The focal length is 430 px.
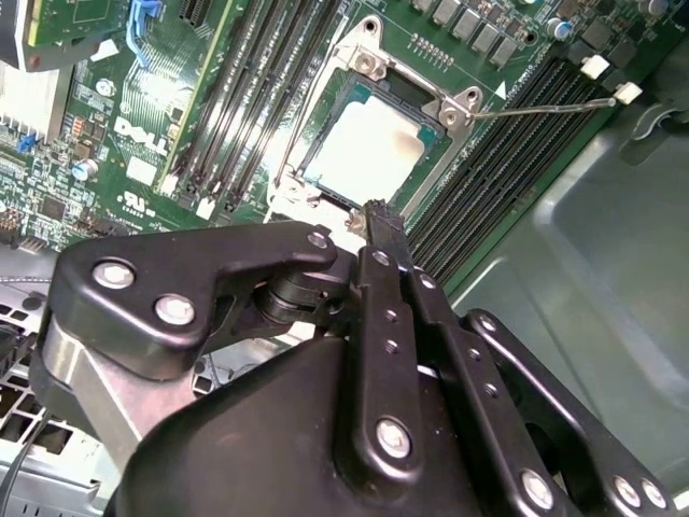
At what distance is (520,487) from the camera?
0.213 ft

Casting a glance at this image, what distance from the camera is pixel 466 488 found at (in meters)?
0.070

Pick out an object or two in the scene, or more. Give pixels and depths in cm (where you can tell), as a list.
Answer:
- cpu [366,151]: 20.2 cm
- thin wire lever [568,108]

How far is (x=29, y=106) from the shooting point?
193mm

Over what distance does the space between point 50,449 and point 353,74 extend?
0.811 feet

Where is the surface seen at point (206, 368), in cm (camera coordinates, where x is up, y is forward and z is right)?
(-8.3, 30.9, -10.0)

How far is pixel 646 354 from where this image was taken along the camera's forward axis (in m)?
0.142

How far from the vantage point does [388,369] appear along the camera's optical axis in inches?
3.01

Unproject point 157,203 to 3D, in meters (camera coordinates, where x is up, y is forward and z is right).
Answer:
(0.028, 0.227, -0.099)

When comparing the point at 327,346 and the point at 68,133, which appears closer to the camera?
the point at 327,346

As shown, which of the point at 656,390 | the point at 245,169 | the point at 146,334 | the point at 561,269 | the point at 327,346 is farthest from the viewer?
the point at 245,169

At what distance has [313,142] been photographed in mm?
206

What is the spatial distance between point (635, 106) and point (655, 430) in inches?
5.68

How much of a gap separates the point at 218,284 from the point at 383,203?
99 mm

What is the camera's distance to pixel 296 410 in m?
0.067

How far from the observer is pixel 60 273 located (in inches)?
2.61

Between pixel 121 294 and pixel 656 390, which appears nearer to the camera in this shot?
pixel 121 294

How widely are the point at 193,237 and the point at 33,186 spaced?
0.189 meters
